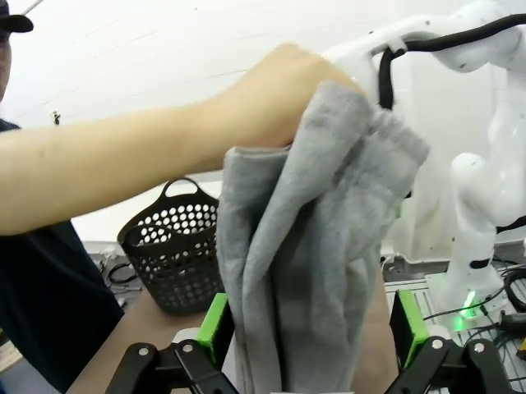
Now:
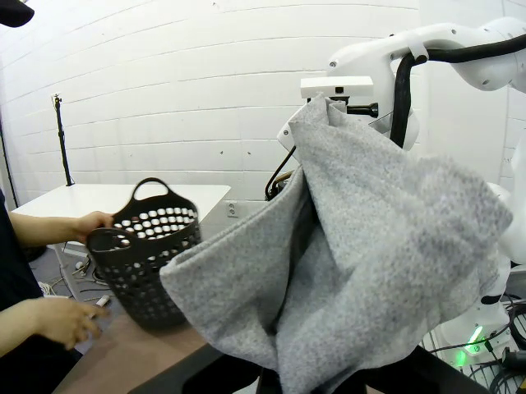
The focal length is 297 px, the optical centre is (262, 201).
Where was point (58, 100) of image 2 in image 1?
[57, 117]
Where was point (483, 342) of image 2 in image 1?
[478, 306]
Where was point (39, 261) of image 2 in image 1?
hidden
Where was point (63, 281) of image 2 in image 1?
hidden
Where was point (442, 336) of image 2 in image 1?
[437, 302]
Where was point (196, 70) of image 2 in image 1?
[187, 73]
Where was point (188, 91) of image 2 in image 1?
[181, 94]
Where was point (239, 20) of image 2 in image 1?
[223, 21]
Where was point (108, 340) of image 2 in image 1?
[124, 328]
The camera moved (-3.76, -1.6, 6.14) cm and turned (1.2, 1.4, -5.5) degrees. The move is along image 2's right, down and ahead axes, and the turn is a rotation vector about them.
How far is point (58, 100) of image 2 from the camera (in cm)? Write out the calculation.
Match in image 1: (57, 117)
Lens distortion: too large to triangulate
Estimated depth ~ 141.4 cm
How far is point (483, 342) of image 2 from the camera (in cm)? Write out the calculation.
Match in image 1: (478, 306)
Lens distortion: too large to triangulate
Estimated depth ~ 51.4 cm
